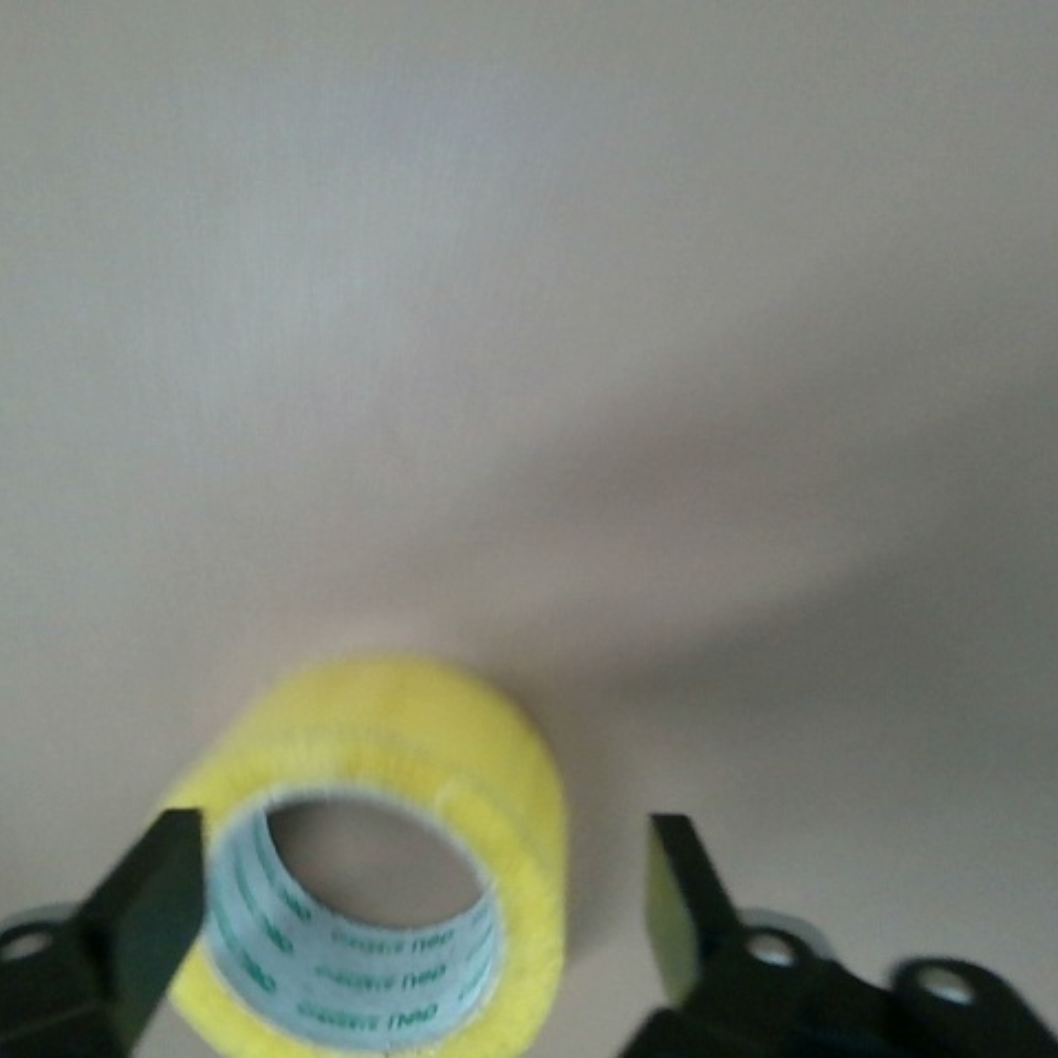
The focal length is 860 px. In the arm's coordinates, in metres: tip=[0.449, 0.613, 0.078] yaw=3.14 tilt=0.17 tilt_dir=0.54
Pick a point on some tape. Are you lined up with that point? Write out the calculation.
Tape: at (439, 772)
Going straight down, the gripper lands at: (467, 749)
Error right in the image ≈ -0.005 m
Error up in the image ≈ -0.002 m
Image right, in the arm's axes = (cos(yaw), sin(yaw)) = (cos(3.14), sin(3.14)) = (-1.000, 0.002)
Image up, in the arm's axes = (-sin(yaw), cos(yaw)) = (-0.002, -1.000)
Move = error right × image right + error up × image up = -0.005 × (-1.000, 0.002) + (-0.002) × (-0.002, -1.000) = (0.005, 0.002) m
New position = tip + move = (0.449, 0.613) + (0.005, 0.002) = (0.454, 0.615) m
Distance to move = √(0.005² + 0.002²) = 0.005 m
Lined up (within 0.02 m)? 0.005 < 0.02, so yes
